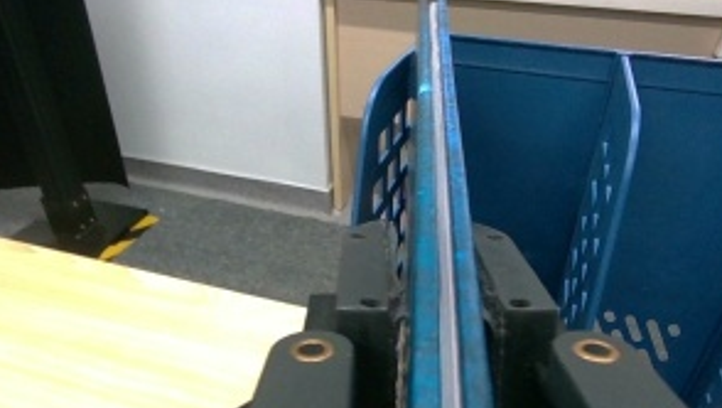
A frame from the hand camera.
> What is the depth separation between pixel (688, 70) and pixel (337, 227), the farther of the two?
1.40 m
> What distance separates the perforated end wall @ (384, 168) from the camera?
0.21 m
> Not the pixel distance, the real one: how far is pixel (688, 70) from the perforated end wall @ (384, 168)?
0.13 m
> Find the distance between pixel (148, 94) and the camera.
1.71 m
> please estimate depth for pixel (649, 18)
1.18 m
